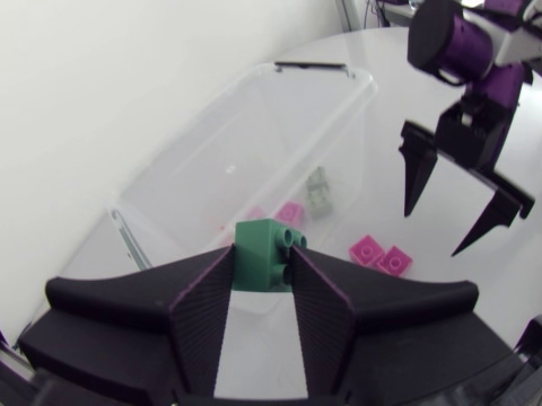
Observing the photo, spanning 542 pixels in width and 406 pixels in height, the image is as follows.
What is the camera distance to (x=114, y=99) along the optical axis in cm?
49.0

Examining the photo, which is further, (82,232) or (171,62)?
(171,62)

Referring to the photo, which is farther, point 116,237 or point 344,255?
point 116,237

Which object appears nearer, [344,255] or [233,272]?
[233,272]

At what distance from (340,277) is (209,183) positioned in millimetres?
298

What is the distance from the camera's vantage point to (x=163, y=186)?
0.964ft

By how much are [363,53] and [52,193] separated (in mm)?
905

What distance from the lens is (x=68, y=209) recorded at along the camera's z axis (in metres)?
0.477

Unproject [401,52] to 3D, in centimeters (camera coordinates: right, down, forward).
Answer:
(37.7, -41.7, 56.5)

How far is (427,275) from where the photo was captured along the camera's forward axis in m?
0.252

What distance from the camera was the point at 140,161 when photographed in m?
0.602

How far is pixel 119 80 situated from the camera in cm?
47.9

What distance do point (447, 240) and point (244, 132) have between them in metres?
0.311

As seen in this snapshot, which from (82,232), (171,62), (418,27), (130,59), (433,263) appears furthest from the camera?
(171,62)

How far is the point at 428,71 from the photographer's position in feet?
0.487

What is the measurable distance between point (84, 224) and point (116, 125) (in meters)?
0.265

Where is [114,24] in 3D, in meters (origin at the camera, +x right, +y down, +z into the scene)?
(-0.366, -0.413, 0.406)

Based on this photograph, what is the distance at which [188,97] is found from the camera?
2.118 ft

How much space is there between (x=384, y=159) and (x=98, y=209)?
64.5cm

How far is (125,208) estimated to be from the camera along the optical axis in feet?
0.851

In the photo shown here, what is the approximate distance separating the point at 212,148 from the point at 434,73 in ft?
0.891

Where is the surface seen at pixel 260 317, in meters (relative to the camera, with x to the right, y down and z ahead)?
(-0.012, 0.142, 0.294)

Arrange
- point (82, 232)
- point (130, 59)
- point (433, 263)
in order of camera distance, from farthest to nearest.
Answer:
point (82, 232)
point (130, 59)
point (433, 263)
